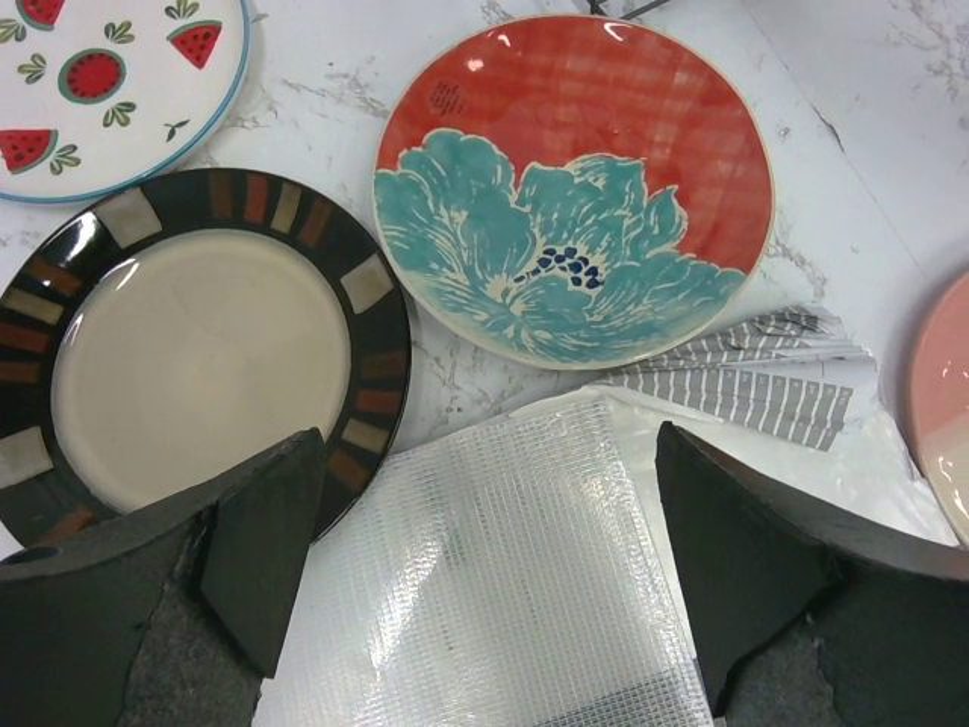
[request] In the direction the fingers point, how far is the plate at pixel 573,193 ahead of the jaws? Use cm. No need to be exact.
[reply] 21
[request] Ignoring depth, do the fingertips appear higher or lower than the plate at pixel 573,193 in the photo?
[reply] lower
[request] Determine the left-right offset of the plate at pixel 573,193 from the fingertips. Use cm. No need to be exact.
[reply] 5 right
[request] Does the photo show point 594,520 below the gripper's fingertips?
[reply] yes
